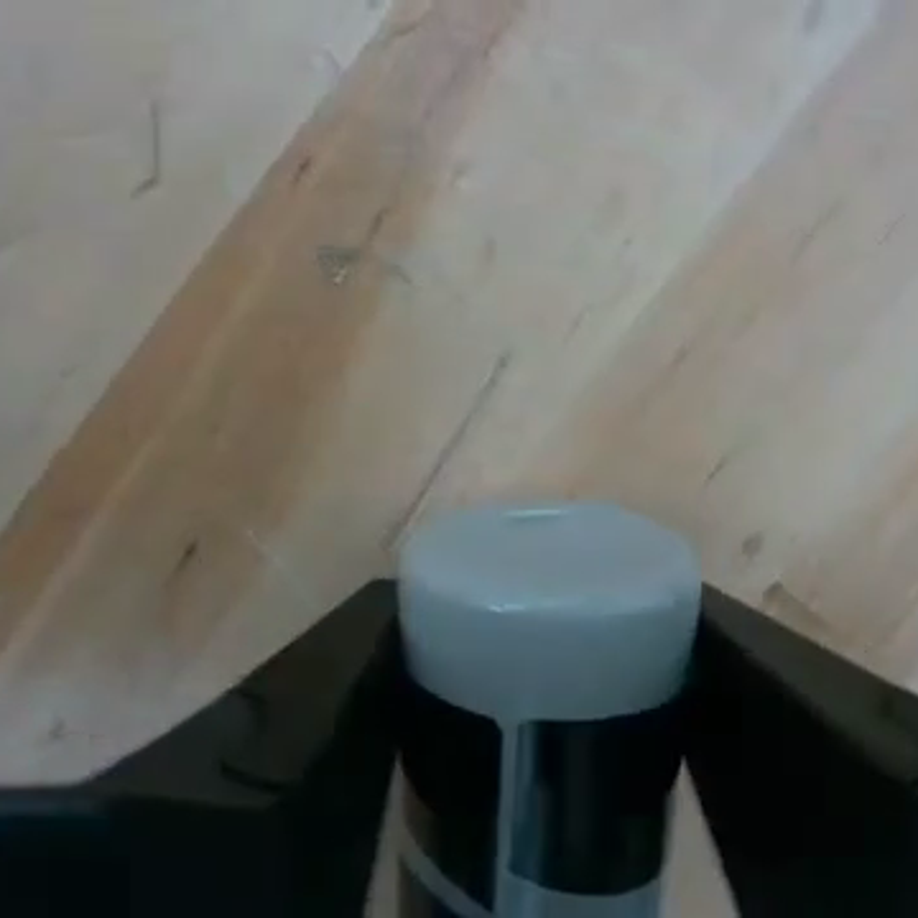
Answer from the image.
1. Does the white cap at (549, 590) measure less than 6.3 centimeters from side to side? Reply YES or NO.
YES
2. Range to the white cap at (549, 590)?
approximately 8.3 centimeters
